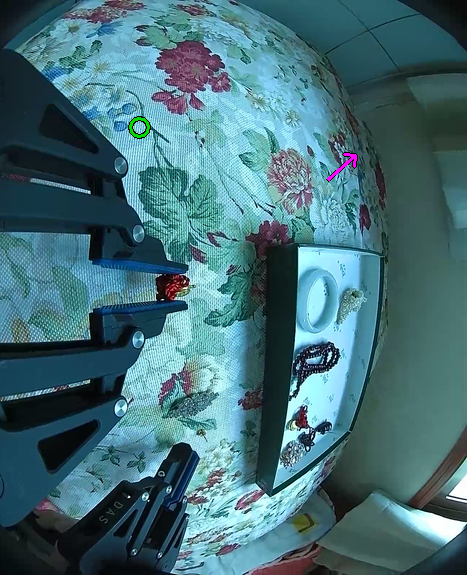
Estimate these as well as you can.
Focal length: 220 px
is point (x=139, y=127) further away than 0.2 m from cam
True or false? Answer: false
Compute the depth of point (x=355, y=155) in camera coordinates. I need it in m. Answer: 0.308 m
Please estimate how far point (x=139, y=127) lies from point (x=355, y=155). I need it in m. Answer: 0.369 m
